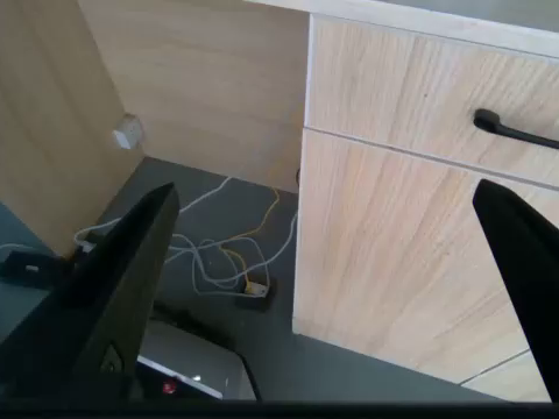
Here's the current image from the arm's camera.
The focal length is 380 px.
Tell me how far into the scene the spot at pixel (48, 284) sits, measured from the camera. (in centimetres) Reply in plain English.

Approximately 121 centimetres.

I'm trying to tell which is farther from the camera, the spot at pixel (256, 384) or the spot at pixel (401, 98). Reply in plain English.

The spot at pixel (256, 384) lies farther out.

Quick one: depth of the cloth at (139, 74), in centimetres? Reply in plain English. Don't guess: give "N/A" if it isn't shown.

N/A

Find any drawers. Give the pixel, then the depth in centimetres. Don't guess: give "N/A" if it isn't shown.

(455, 199), 47 centimetres

